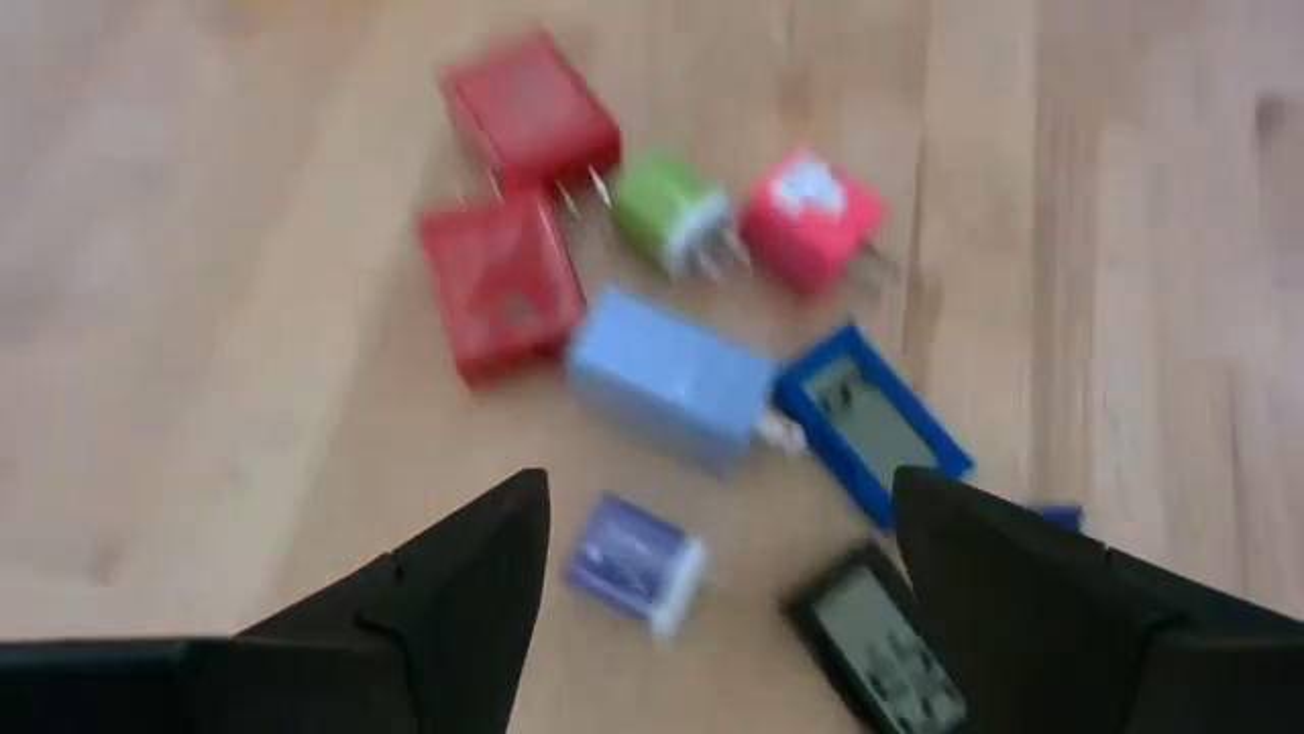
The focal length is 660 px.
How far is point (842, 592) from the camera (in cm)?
19.0
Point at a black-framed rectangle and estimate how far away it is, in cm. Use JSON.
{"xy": [879, 651], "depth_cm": 18.5}
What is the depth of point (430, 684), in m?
0.064
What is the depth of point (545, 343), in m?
0.203
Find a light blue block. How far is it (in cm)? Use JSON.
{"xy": [669, 378], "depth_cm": 17.7}
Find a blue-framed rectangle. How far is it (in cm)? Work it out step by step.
Pixel: (871, 416)
Edges: (825, 465), (911, 391)
Apparent span = √((911 - 825)² + (465 - 391)²) = 113 px
Actual span ≈ 3.9 cm
Distance from the camera = focal length · actual span / apparent span = 660 · 3.9 / 113 = 22.8 cm
